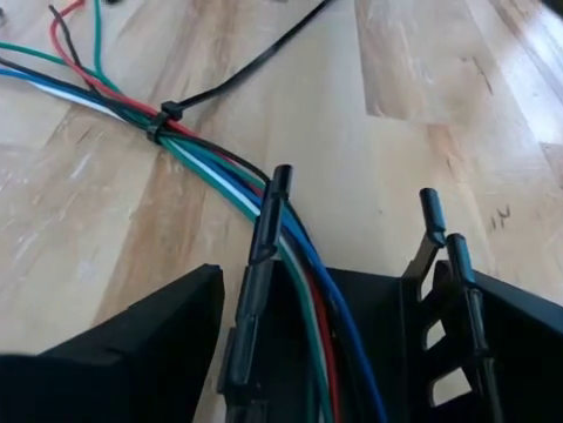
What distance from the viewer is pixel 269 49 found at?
21.6 centimetres

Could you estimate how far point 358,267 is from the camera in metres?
0.13

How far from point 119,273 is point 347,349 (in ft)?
0.25

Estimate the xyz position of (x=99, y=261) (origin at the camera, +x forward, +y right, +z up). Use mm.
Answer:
(127, -60, -16)

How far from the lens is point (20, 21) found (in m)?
0.21

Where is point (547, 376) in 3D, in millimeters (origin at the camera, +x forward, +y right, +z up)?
(63, 47, -29)

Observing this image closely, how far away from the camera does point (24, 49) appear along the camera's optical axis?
19.5cm

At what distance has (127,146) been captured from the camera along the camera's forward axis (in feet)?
0.53

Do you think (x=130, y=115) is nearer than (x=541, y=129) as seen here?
Yes

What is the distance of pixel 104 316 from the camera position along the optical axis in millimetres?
117

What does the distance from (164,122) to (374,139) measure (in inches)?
3.72

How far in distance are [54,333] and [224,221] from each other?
0.204ft

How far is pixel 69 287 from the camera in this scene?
0.398ft

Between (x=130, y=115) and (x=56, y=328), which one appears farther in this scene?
(x=130, y=115)

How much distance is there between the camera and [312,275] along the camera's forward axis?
0.401ft

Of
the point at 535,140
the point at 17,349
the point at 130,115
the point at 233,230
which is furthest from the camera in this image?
the point at 535,140

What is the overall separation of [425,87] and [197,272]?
0.17m
